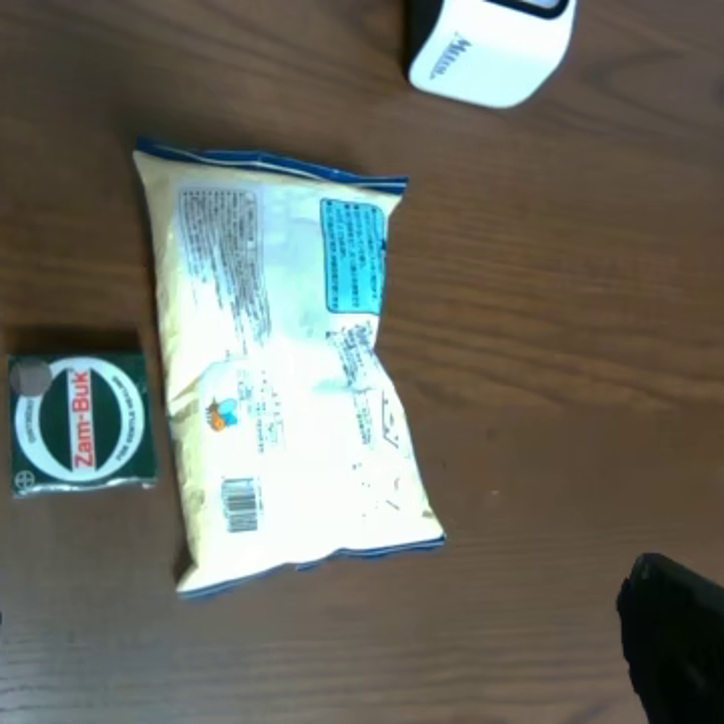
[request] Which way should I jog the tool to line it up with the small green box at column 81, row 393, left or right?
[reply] Left.
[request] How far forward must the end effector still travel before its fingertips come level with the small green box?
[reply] Approximately 188 mm.
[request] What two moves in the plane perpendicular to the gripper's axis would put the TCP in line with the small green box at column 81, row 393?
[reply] Left by 100 mm / down by 70 mm.
